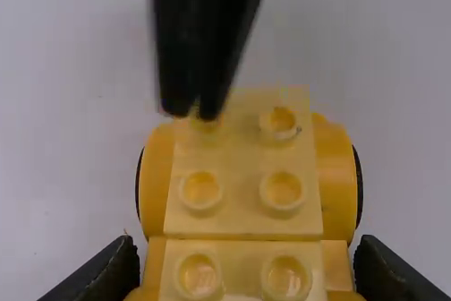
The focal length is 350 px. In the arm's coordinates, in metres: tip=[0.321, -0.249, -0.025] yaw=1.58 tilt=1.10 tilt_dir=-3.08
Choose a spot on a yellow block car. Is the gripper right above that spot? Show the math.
Yellow block car: pixel (244, 212)
Going straight down, the gripper lands at: (240, 257)
Gap right in the image ≈ 0.004 m
Gap up in the image ≈ -0.002 m
Image right, in the arm's axes = (cos(yaw), sin(yaw)) = (cos(1.58), sin(1.58)) = (-0.009, 1.000)
Image up, in the arm's axes = (-sin(yaw), cos(yaw)) = (-1.000, -0.009)
Move = gap right · image right + gap up · image up = 0.004 · (-0.009, 1.000) + (-0.002) · (-1.000, -0.009) = (0.002, 0.004) m
Target = tip + move = (0.321, -0.249) + (0.002, 0.004) = (0.323, -0.245) m
Length of the move = √(0.002² + 0.004²) = 0.004 m
Lined up (within 0.02 m)? 0.004 < 0.02, so yes
